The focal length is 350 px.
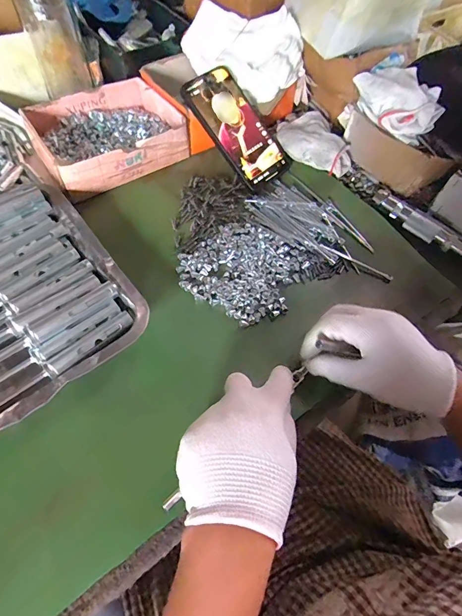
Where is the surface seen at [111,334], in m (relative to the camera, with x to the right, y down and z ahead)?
(-0.114, 0.025, 0.332)

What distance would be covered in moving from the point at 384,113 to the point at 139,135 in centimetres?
31.0

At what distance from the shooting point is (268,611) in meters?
0.338

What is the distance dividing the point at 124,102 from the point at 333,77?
0.951 feet

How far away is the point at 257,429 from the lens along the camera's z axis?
0.244 meters

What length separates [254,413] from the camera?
25.1 cm

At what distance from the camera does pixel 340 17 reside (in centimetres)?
39.5

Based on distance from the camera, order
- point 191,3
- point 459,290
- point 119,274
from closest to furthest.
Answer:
point 119,274, point 459,290, point 191,3

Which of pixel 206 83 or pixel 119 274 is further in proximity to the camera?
pixel 206 83

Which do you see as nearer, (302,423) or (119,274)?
(119,274)

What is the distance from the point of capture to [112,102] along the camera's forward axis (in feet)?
1.619

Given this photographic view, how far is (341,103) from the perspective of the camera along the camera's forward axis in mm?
481

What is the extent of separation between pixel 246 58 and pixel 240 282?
306 mm

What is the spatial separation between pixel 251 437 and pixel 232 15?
20.91 inches

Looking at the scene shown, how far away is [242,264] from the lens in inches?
15.76

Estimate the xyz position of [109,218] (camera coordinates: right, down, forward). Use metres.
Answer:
(-0.149, -0.110, 0.428)

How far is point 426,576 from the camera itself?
0.264 metres

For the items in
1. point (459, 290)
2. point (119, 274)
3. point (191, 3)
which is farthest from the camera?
point (191, 3)

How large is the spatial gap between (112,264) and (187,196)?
0.468 ft

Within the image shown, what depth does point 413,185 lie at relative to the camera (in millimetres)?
448

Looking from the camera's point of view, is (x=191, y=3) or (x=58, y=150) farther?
(x=191, y=3)

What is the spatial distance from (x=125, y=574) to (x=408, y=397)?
258mm

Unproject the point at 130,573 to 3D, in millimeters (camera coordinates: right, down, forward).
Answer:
(-76, 200, 263)
